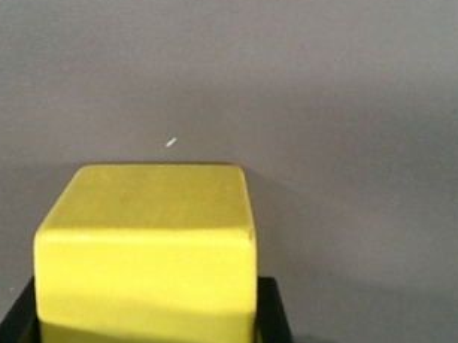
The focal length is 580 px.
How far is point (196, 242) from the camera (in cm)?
12.5
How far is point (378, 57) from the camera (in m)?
0.163
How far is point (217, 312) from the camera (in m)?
0.127
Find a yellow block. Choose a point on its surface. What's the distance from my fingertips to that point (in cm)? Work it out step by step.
Where the fingertips would meet: at (156, 309), depth ≈ 16.4 cm
Yellow block: at (146, 276), depth ≈ 12.7 cm
Forward = object depth - fingertip depth = 12.7 - 16.4 = -3.7 cm
Right of the fingertips ≈ 0.0 cm
Down from the fingertips ≈ -2.1 cm
Total distance = √(forward² + right² + down²) = √((-3.7)² + 0.0² + (-2.1)²) = 4.3 cm
